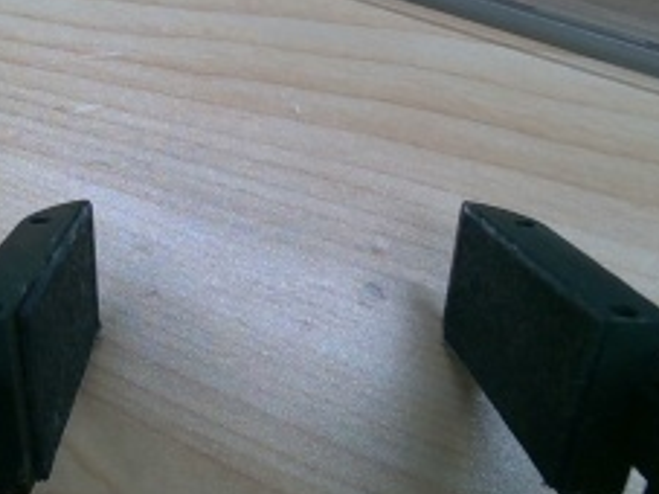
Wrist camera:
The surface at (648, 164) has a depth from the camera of 13.3 cm.
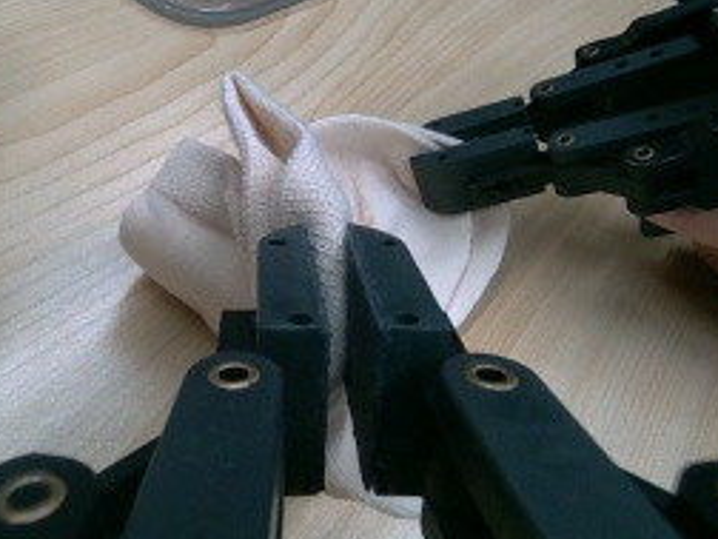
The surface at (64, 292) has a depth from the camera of 16.1 cm.
